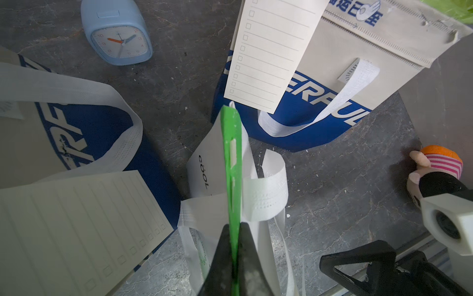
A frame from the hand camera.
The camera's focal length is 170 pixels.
Does a push to the right in the image carry the lined receipt at <278, 24> toward or away from the blue clock at <117, 35>? Answer: Away from.
Would pushing the blue clock at <117, 35> to the right, as seen from the camera, move it toward the lined receipt at <278, 24>? Answer: Yes.
Towing the blue clock at <117, 35> and the lined receipt at <278, 24> away from the lens together, is the blue clock at <117, 35> the trailing one? Answer: No.
